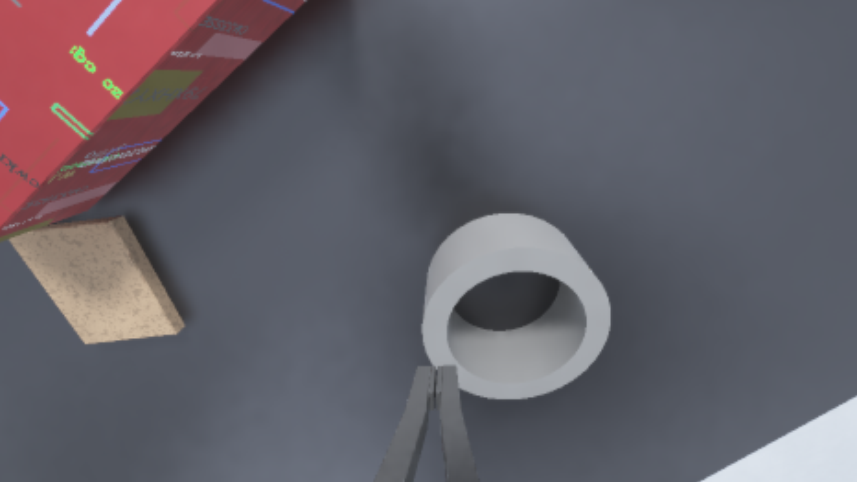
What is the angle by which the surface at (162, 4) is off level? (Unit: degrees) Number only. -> 0
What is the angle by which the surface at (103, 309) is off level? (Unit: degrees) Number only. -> 0
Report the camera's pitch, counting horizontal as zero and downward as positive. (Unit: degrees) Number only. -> 65
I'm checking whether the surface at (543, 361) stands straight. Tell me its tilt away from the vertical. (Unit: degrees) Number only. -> 0
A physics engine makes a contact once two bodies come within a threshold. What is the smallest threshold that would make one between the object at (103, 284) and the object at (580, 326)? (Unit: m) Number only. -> 0.17
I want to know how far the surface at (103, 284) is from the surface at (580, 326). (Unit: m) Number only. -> 0.29
